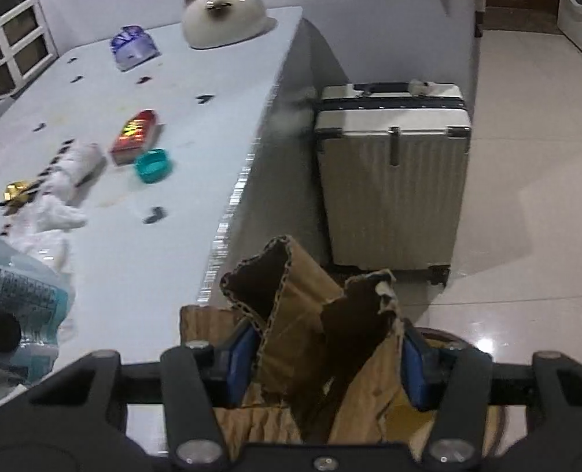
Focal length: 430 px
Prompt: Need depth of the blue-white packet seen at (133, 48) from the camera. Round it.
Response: 0.80 meters.

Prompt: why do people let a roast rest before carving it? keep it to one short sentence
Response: resting helps the meat hold on to its juices when it's cut.

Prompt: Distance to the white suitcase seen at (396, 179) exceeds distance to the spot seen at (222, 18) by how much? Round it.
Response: 0.21 meters.

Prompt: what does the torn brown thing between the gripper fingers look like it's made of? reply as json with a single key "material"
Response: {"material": "corrugated cardboard"}

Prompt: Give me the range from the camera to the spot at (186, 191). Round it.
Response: 0.50 meters.

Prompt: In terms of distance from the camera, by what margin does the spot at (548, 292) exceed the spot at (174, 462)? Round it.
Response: 1.05 meters.

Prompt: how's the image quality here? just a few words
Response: a bit soft and grainy

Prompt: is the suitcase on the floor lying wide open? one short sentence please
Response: no, the suitcase is closed and standing upright.

